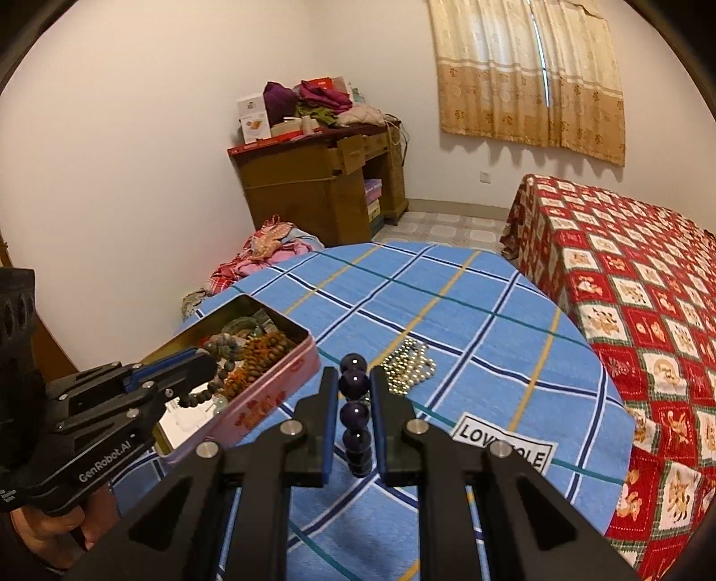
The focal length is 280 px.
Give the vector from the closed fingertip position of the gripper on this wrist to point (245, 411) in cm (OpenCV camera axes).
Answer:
(-9.6, 6.2, 9.8)

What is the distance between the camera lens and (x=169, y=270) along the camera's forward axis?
1.075 meters

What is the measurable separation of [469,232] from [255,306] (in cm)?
184.0

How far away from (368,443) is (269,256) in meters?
1.223

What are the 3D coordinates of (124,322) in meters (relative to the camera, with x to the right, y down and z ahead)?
(-0.977, 0.073, 0.899)

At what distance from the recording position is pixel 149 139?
2.573 feet

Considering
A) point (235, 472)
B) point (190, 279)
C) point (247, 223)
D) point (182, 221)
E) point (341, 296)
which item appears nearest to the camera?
point (235, 472)

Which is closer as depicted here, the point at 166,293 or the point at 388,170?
the point at 166,293

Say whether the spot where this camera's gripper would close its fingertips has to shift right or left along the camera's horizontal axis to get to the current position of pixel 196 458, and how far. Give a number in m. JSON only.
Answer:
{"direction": "left", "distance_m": 0.044}

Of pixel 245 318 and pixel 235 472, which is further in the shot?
pixel 245 318

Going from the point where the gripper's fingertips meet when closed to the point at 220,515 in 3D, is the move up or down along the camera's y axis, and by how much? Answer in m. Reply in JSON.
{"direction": "down", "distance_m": 0.019}

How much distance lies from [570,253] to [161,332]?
4.982ft

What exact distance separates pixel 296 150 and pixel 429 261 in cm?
99.9

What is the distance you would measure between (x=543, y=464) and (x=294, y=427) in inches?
8.56

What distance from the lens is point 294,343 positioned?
0.324 meters

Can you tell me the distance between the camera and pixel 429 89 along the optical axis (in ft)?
4.916

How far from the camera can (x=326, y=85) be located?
136.9 centimetres

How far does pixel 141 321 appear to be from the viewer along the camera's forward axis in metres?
0.978

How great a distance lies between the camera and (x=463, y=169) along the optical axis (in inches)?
71.68

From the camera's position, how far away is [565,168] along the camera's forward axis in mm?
1379

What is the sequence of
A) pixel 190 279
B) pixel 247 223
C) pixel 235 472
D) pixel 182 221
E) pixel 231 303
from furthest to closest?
pixel 247 223
pixel 190 279
pixel 182 221
pixel 231 303
pixel 235 472

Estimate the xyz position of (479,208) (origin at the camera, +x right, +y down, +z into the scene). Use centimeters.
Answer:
(105.2, -78.2, 194.7)

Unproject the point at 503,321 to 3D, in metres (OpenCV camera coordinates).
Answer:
(0.186, 0.020, 0.296)

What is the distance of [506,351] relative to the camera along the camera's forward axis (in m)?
0.263

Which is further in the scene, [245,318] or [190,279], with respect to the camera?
[190,279]

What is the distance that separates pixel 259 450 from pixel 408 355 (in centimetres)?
23.7

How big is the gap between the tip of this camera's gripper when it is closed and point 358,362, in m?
0.011
